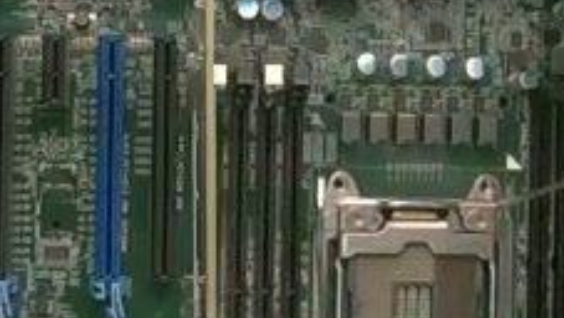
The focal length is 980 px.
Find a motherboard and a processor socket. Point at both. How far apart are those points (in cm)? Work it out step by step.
Motherboard: at (428, 204), depth ≈ 37.0 cm
Processor socket: at (411, 272), depth ≈ 37.0 cm
Gap across the image ≈ 2.6 cm
Depth gap = 37.0 − 37.0 = 0.0 cm
Distance = √(gap across the image² + depth gap²) = √(2.6² + 0.0²) = 2.6 cm
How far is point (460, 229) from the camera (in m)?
0.371
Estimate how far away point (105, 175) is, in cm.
36.0
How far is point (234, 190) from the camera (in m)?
0.369
